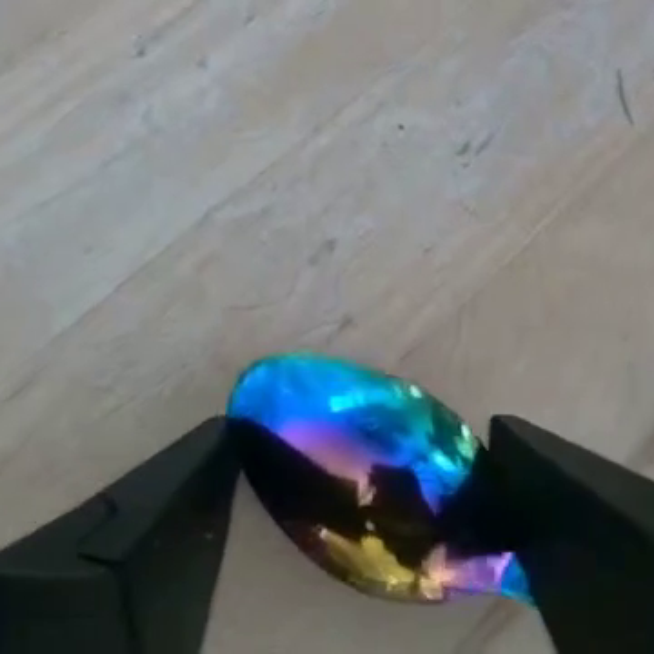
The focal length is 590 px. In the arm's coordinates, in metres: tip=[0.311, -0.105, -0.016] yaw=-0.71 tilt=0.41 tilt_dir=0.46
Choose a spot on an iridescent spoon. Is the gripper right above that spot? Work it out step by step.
Iridescent spoon: pixel (375, 476)
Going straight down, the gripper lands at: (357, 434)
Error right in the picture ≈ -0.003 m
Error up in the picture ≈ -0.003 m
Picture right, in the arm's axes = (cos(yaw), sin(yaw)) = (cos(-0.71), sin(-0.71)) = (0.758, -0.652)
Picture up, in the arm's axes = (-sin(yaw), cos(yaw)) = (0.652, 0.758)
Move = error right × picture right + error up × picture up = -0.003 × (0.758, -0.652) + (-0.003) × (0.652, 0.758) = (-0.004, 0.000) m
Goal = tip + move = (0.311, -0.105) + (-0.004, 0.000) = (0.307, -0.105) m
Length of the move = √((-0.004)² + 0.000²) = 0.004 m
Lined up (within 0.02 m)? 0.004 < 0.02, so yes
